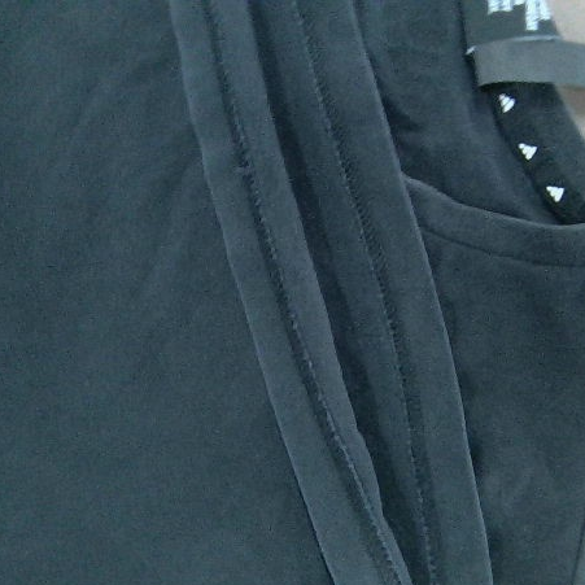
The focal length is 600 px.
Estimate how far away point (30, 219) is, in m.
0.246
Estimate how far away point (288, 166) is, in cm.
23.3
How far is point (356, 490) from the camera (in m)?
0.224
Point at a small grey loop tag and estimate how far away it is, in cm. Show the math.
Position in the image: (518, 59)
Endpoints: (542, 82), (546, 38)
Span in pixels = sqrt((546 - 542)**2 + (82 - 38)**2) = 44 px
Actual span ~ 1.6 cm
Distance = focal length * actual span / span in pixels = 600 * 1.6 / 44 = 21.8 cm
